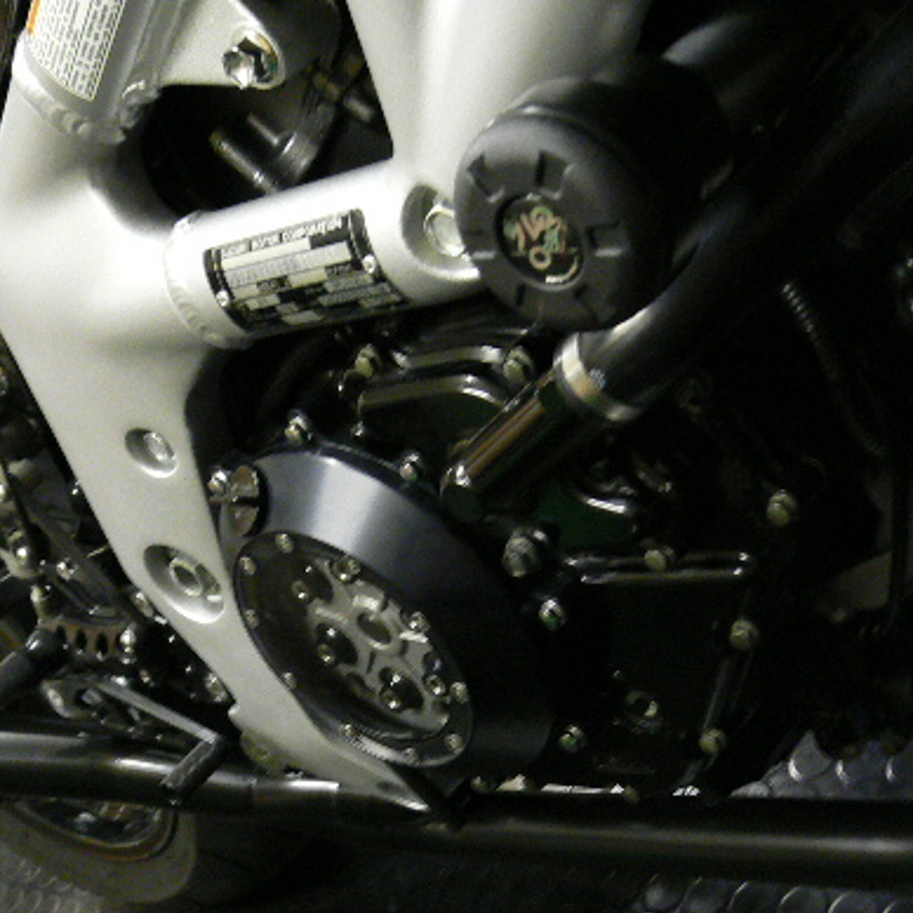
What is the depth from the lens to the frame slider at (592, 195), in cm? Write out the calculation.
Edges: (458, 168), (730, 168)
Real size across the line of sight ≈ 6.8 cm
Size in pixels = 730 - 458 = 272 px
Focal length ≈ 1520 px
Distance = focal length × real size / size in pixels = 1520 × 6.8 / 272 = 38.0 cm
